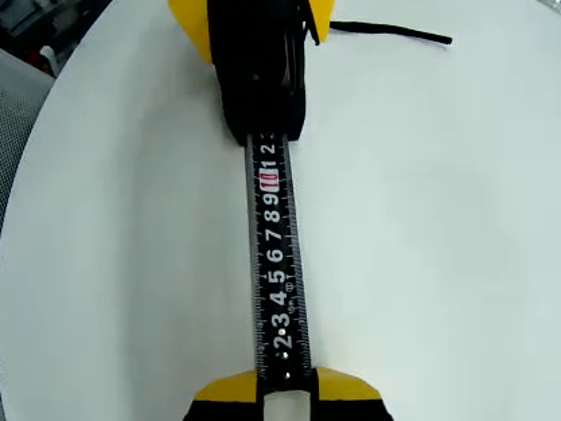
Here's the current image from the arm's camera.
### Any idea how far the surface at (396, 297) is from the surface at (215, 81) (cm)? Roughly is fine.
19

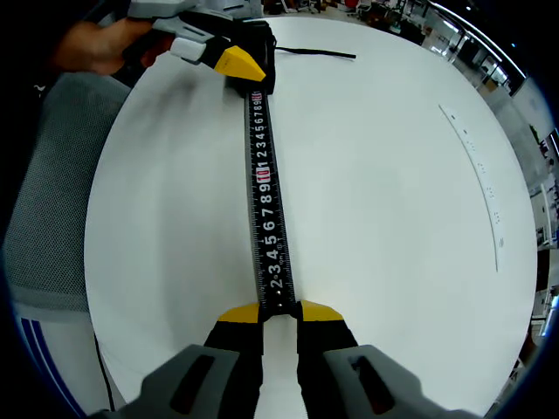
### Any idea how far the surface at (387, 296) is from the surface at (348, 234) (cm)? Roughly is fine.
6

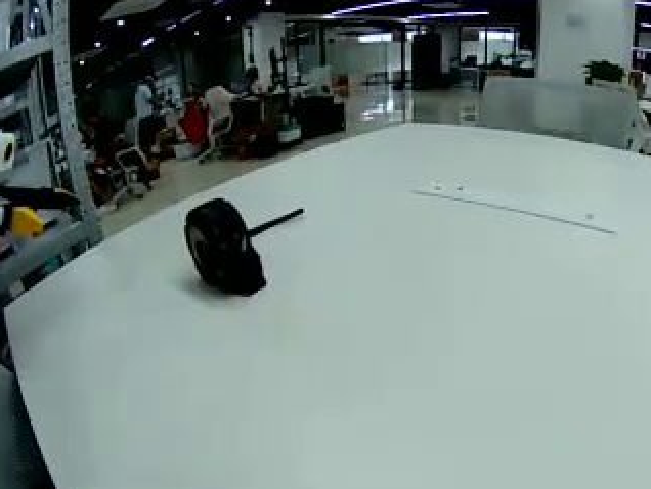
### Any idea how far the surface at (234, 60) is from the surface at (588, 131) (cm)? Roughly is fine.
640

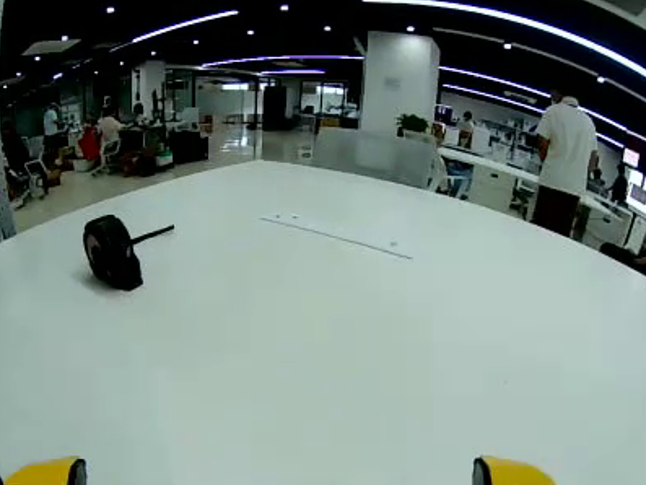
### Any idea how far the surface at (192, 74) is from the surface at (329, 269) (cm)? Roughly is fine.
693

